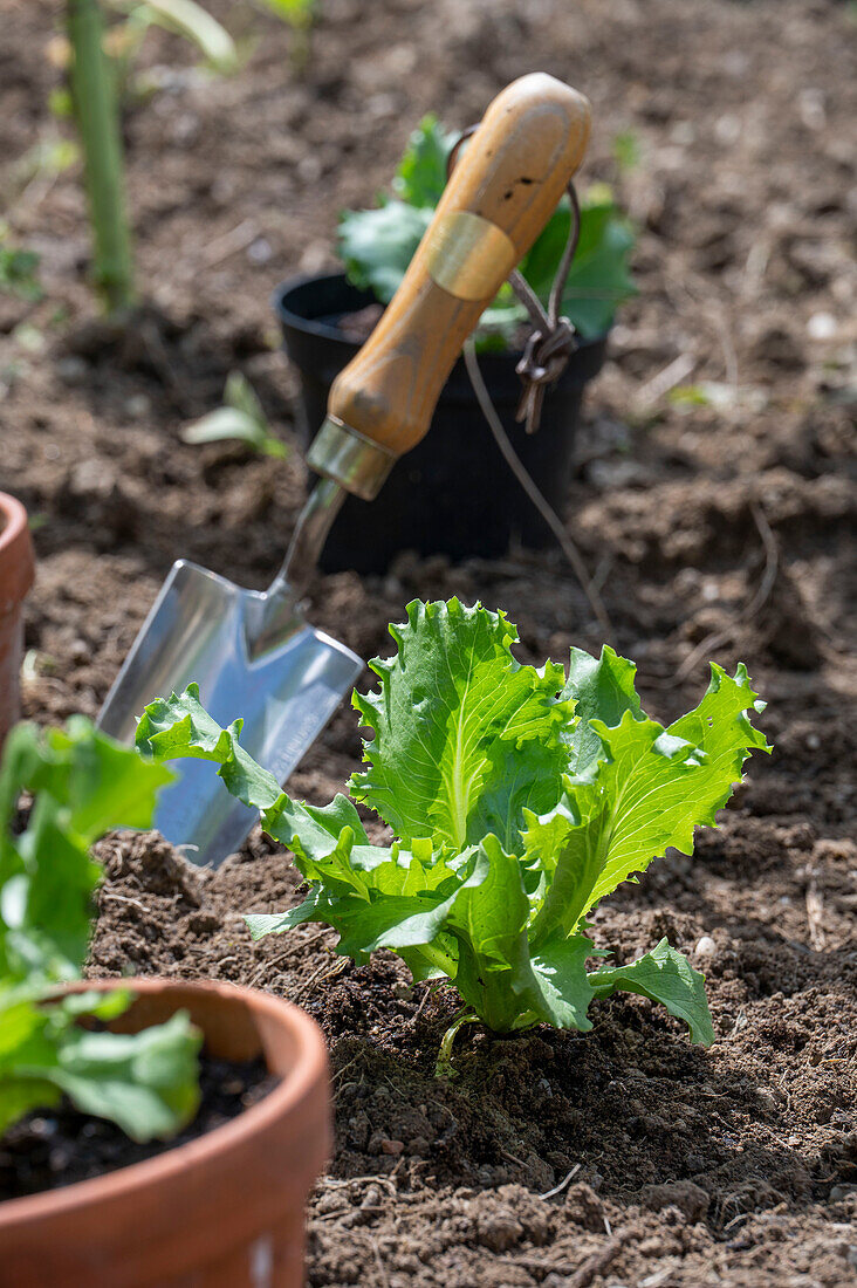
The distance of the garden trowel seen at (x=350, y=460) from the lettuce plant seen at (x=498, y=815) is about 16.3 centimeters.
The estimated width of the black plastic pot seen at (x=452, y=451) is 13.5 centimeters.
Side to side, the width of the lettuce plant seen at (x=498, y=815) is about 14.4 centimeters.
